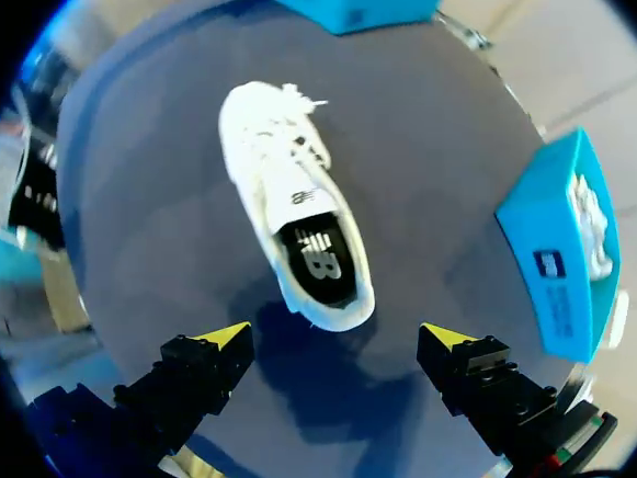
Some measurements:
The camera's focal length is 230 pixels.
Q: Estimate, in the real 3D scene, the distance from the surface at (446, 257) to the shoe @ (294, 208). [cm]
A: Approximately 22.3 cm
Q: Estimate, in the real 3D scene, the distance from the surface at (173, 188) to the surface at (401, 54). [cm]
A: Approximately 43.6 cm
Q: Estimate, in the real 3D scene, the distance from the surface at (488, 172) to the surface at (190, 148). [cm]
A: Approximately 45.2 cm
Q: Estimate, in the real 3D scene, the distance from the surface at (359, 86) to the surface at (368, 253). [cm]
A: Approximately 24.8 cm
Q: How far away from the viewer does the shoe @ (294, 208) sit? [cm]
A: Approximately 15.9 cm
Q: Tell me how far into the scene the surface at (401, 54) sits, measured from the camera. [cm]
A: Approximately 30.2 cm
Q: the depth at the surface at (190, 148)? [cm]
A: Approximately 26.5 cm
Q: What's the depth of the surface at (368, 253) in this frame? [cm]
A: Approximately 26.7 cm
